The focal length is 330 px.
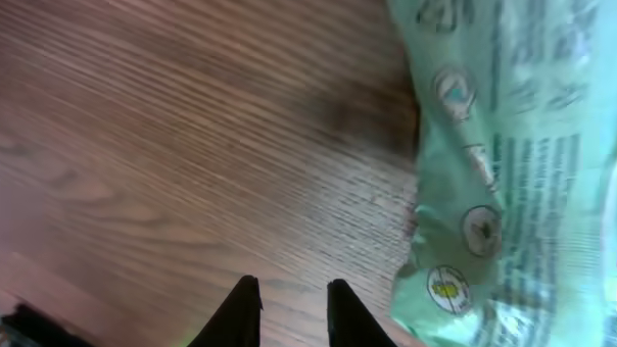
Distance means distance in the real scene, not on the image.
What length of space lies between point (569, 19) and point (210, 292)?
19.4 centimetres

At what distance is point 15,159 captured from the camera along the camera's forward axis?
197mm

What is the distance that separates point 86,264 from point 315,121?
0.690 feet

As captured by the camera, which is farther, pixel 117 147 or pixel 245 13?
pixel 117 147

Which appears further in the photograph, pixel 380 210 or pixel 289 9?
pixel 380 210

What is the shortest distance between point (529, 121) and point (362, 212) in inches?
2.68

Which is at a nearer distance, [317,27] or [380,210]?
[317,27]

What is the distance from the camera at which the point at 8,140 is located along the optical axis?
19.0cm

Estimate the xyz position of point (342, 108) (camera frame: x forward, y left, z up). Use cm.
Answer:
(11.3, -1.2, 2.2)

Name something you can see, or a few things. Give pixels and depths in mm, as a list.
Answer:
- packet (510, 175): 80 mm

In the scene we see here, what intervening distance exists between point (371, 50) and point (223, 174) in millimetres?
81

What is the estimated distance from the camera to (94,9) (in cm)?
12.8

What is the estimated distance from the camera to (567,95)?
7.2 cm

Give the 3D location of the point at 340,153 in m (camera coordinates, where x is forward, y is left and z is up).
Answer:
(0.121, -0.012, 0.007)

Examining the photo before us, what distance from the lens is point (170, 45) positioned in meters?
0.124

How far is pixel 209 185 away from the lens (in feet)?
0.496

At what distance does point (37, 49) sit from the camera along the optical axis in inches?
5.83

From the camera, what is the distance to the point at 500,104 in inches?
2.98
